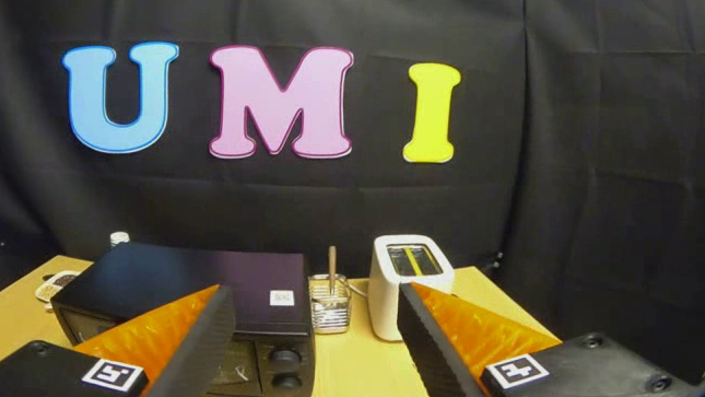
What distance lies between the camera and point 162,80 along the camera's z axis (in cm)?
72.0

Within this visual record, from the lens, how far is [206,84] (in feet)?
2.468

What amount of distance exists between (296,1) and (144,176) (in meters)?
0.627

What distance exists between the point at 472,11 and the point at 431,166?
540mm

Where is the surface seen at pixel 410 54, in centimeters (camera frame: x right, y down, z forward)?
(15.9, -42.4, 85.6)

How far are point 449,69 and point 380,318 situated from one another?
738mm

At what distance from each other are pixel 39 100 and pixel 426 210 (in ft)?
3.667

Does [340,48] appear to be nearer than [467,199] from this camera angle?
Yes

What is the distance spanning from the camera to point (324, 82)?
2.699 ft

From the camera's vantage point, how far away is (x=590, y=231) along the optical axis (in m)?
0.877

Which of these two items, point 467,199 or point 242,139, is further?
point 467,199

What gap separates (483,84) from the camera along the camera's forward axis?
36.83 inches

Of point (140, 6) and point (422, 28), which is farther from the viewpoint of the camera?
point (422, 28)

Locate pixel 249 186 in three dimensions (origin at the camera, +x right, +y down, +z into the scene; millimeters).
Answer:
(-248, -29, 846)

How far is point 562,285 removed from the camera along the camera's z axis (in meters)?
0.958

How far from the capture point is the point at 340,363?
51.2 cm

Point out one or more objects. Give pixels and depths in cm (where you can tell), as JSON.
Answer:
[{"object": "black toaster oven", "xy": [242, 273], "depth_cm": 44.9}, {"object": "white slot toaster", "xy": [408, 278]}, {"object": "small clear container", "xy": [330, 302]}]

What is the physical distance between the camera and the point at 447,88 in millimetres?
908
